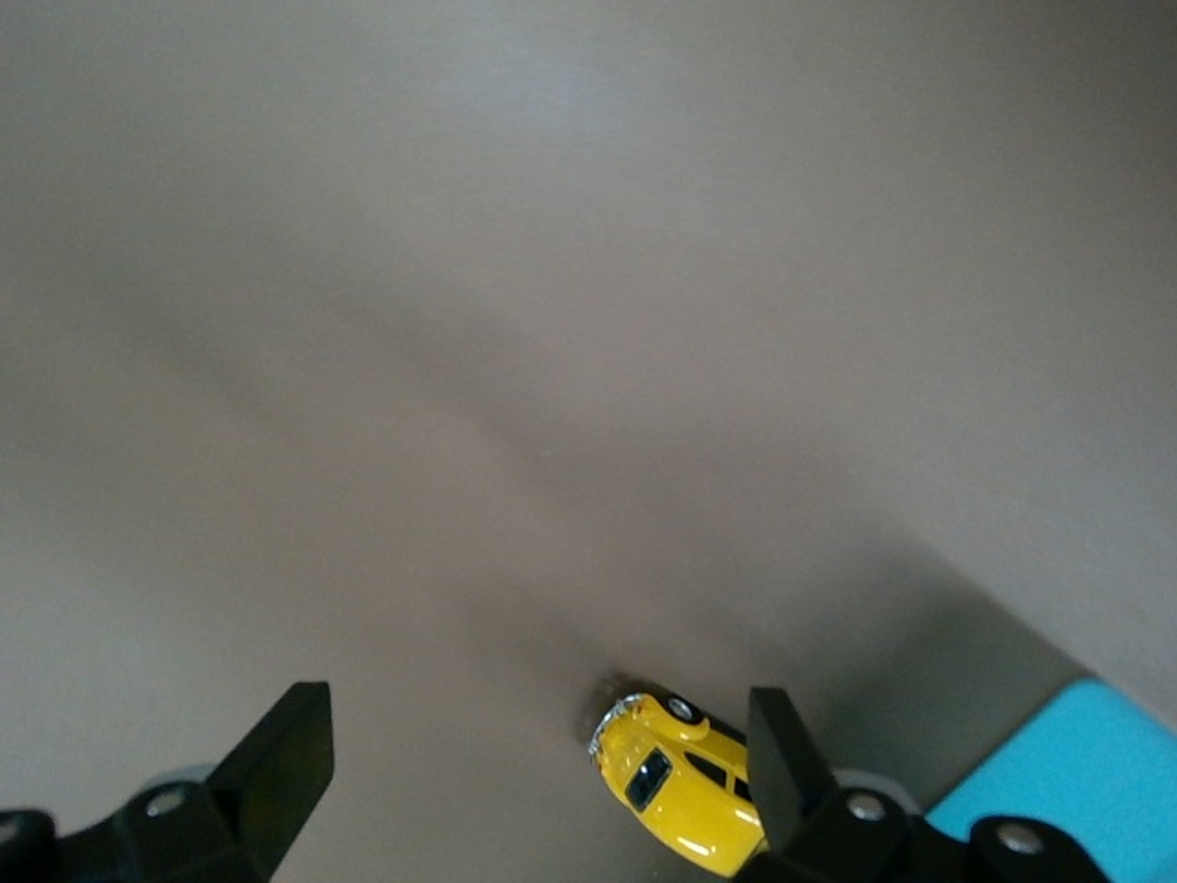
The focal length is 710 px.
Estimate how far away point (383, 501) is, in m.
0.286
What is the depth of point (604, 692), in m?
0.293
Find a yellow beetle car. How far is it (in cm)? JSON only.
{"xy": [677, 786], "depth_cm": 26.5}
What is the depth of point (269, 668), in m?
0.308
